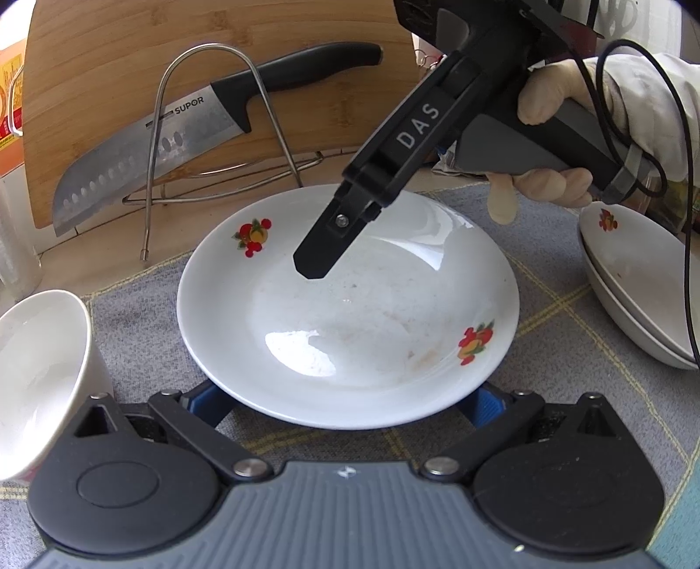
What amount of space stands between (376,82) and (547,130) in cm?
15.3

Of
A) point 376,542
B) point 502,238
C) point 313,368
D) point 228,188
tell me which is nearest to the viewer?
point 376,542

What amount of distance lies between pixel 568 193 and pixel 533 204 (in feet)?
0.517

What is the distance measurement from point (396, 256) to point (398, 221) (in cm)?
2.7

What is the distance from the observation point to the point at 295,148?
22.9 centimetres

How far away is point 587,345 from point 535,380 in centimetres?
5.4

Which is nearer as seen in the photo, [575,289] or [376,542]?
[376,542]

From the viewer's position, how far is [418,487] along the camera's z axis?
54mm

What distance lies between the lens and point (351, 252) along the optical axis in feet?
0.675

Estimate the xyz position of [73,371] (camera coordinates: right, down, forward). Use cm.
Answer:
(-15.4, 4.4, 13.2)

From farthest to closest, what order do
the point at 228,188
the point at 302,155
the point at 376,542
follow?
the point at 228,188 > the point at 302,155 > the point at 376,542

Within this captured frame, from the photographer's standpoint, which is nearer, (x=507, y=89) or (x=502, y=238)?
(x=507, y=89)

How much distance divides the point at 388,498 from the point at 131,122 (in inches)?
10.57

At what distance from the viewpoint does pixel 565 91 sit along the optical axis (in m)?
0.113

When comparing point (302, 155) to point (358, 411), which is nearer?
point (358, 411)

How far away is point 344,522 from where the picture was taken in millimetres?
46

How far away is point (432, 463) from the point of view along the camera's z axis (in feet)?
0.199

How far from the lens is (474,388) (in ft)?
0.361

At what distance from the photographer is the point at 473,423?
0.357 ft

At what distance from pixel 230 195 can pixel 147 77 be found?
13.9 cm

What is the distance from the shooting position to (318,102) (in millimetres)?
220

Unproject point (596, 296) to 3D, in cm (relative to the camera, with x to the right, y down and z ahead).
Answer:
(18.8, 0.2, 19.2)

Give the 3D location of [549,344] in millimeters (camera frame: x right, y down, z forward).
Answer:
(120, 30, 164)
